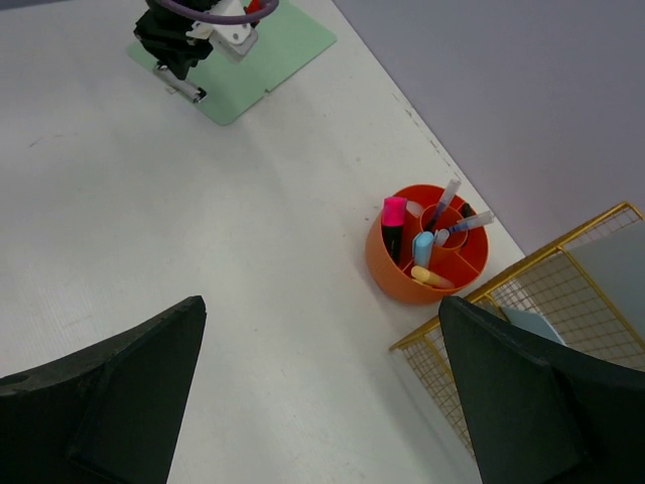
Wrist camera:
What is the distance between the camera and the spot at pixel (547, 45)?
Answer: I'd say 479 millimetres.
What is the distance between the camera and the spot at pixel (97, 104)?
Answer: I'd say 586 millimetres.
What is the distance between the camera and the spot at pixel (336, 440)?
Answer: I'd say 470 millimetres.
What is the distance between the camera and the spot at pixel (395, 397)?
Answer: I'd say 505 millimetres.
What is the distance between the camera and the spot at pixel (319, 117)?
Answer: I'd say 662 millimetres.
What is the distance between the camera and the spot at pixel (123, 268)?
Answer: I'd say 499 millimetres.
